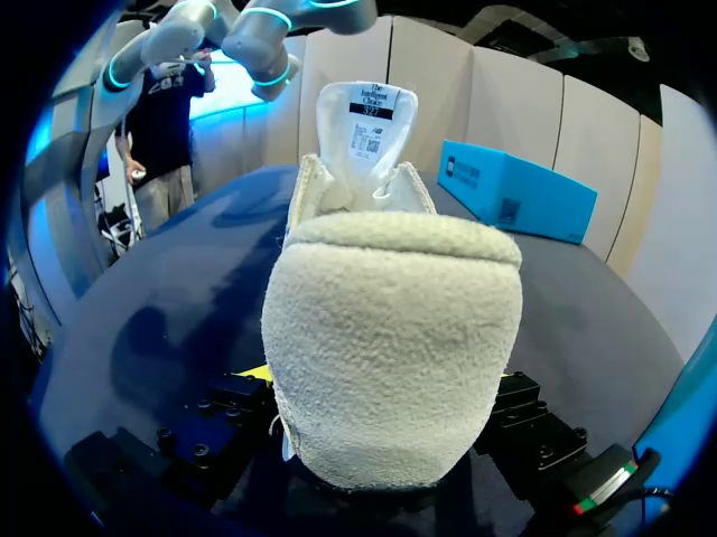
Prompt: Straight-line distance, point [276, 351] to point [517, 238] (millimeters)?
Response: About 427 millimeters apart.

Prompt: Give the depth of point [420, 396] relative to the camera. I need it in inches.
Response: Maybe 2.1 inches.

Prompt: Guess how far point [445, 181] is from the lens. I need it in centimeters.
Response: The depth is 60.8 centimeters.

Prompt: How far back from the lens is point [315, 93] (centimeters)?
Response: Roughly 140.2 centimeters.

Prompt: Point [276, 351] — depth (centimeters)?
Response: 5.9 centimeters, roughly.

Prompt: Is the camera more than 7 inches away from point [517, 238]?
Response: Yes

